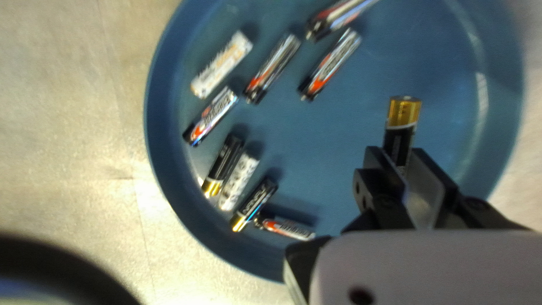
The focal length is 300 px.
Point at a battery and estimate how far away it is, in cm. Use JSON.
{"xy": [238, 48], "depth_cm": 19.0}
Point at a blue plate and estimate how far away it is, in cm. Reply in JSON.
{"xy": [437, 53], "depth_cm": 20.3}
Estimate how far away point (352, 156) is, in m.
0.23
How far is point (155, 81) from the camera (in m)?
0.19
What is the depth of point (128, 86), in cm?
21.6
